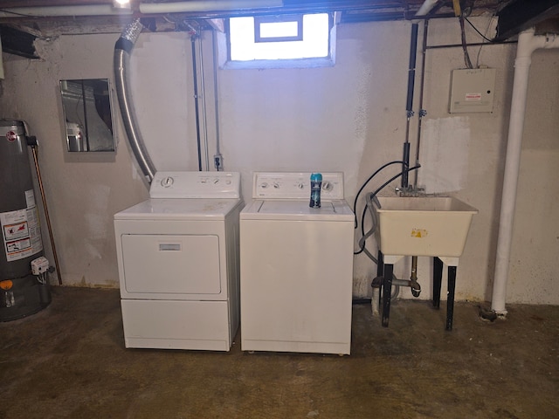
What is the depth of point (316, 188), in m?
2.156
